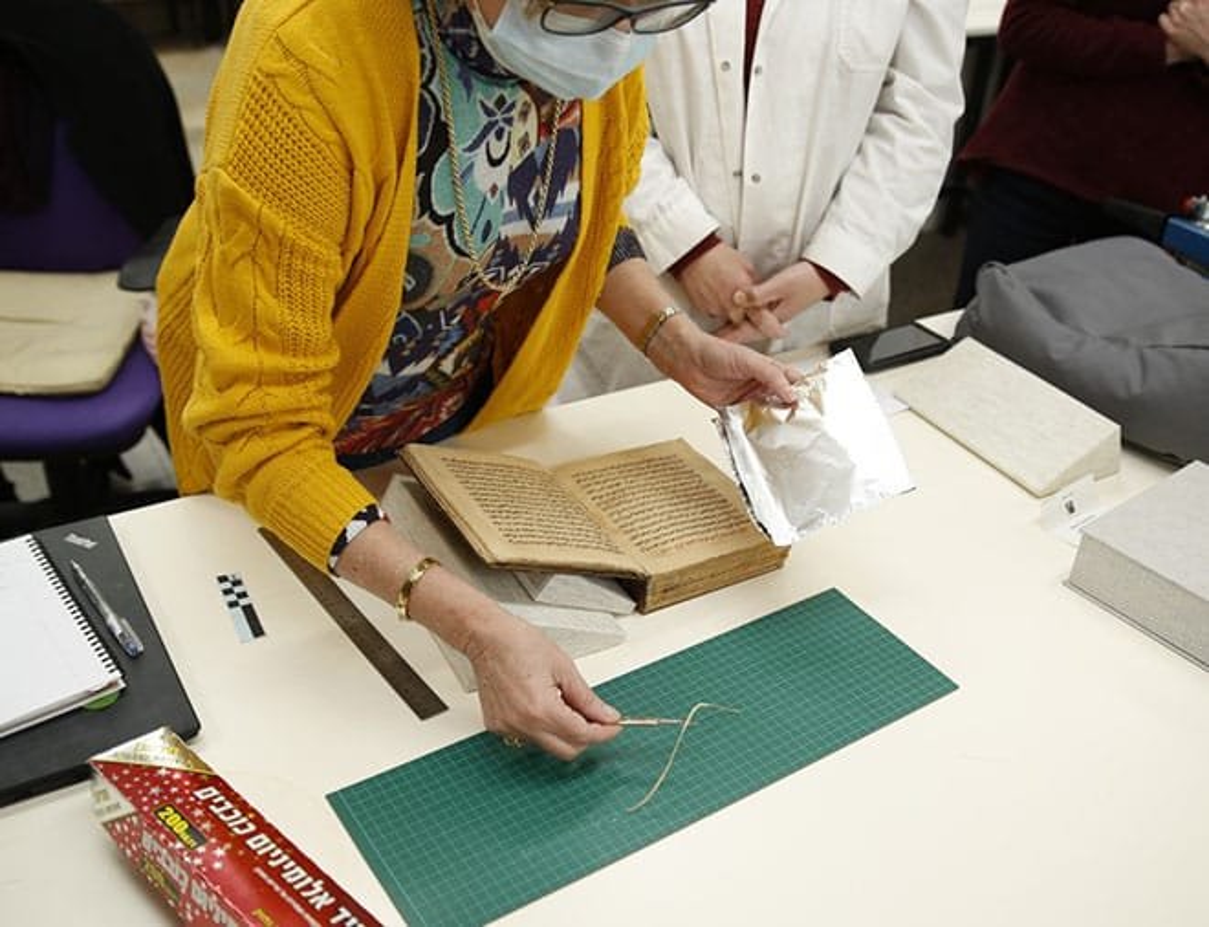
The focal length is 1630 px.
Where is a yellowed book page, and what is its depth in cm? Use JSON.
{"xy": [517, 512], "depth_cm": 170.3}
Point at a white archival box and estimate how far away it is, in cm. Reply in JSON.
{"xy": [1013, 418], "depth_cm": 206.2}
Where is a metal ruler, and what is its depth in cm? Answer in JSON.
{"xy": [361, 632], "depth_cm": 166.3}
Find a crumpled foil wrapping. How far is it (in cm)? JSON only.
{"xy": [814, 453], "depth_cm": 176.2}
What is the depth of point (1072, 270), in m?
2.218
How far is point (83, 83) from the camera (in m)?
2.533
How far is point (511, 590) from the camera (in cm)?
168.9
